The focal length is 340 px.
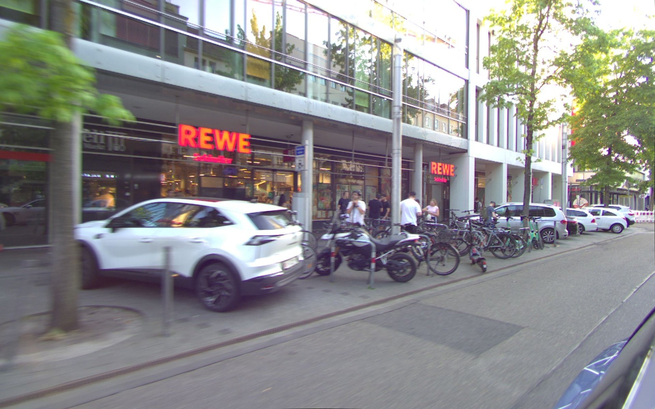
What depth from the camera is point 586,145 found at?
22359 millimetres

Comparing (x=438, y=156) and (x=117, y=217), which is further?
(x=438, y=156)

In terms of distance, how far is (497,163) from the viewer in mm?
20207

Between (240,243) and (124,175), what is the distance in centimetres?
776

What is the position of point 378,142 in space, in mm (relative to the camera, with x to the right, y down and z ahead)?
(2491, -2498, 15165)

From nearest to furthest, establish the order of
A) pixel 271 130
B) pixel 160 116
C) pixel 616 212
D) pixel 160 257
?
pixel 160 257 → pixel 160 116 → pixel 271 130 → pixel 616 212

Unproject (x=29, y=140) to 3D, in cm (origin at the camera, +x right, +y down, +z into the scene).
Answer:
(-1115, -221, 1286)

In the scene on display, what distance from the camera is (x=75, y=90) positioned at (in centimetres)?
364

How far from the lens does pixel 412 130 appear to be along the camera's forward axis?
14.2 metres

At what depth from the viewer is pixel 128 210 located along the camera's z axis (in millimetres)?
5630

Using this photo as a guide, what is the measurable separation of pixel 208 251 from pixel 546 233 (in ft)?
47.8

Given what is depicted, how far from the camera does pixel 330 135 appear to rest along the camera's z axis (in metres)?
13.6

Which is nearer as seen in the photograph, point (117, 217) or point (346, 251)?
point (117, 217)

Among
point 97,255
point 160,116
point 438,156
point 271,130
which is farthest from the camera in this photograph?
point 438,156

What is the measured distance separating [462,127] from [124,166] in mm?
15218

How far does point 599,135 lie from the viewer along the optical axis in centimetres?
2226

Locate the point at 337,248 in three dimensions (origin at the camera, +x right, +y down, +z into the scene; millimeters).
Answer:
(298, 962, 6992)

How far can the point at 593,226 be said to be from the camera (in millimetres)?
18663

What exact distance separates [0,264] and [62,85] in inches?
237

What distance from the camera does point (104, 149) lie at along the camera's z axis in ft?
33.6

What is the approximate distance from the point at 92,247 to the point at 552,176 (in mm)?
28459

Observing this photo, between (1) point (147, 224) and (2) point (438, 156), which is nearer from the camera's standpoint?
(1) point (147, 224)

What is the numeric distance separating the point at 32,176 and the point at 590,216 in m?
24.7
